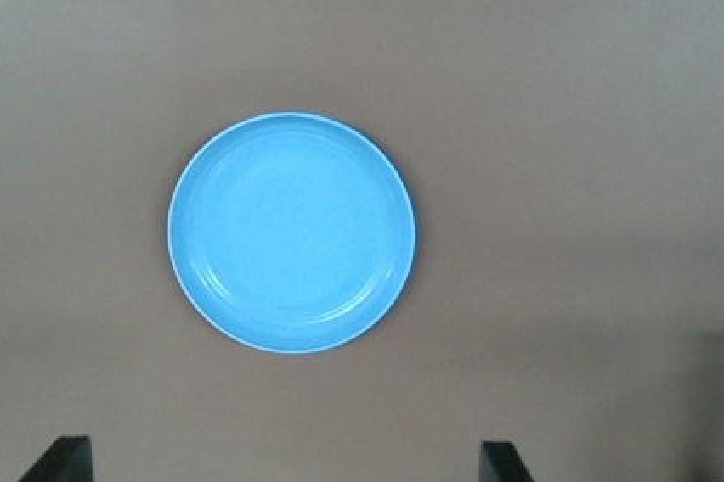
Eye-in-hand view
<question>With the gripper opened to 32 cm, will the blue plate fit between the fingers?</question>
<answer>Yes.</answer>
